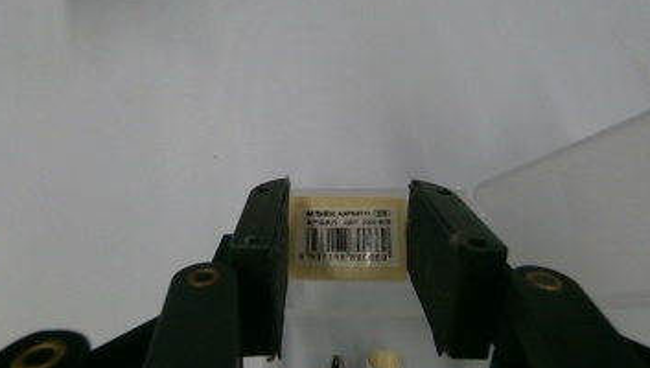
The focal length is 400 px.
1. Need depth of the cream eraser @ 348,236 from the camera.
3.7 inches.
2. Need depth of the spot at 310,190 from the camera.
6.5 inches.
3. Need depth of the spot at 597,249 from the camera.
4.2 inches.
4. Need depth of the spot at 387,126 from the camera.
7.0 inches.
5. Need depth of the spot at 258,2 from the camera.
7.9 inches.
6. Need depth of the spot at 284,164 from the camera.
6.7 inches.
